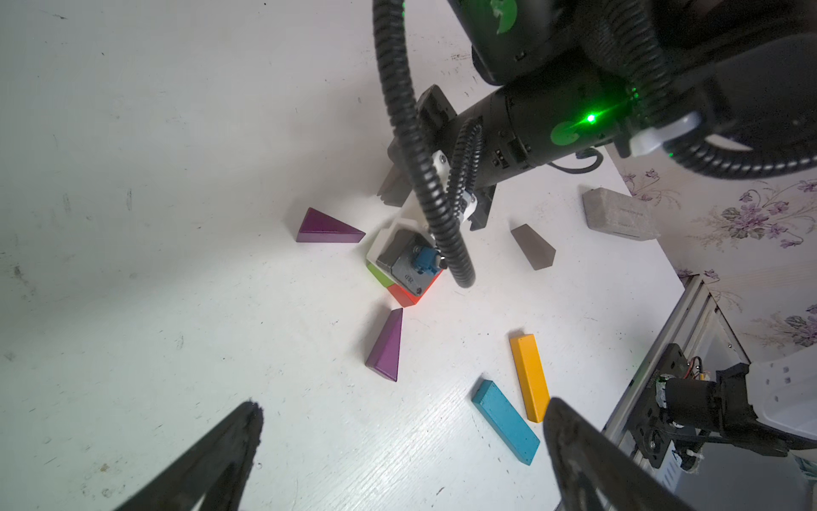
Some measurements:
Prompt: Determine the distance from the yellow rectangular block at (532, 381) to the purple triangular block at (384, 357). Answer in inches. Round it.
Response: roughly 8 in

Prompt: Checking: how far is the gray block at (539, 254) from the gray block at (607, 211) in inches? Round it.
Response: 7 in

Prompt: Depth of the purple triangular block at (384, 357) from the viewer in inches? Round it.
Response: It's about 10 in away.

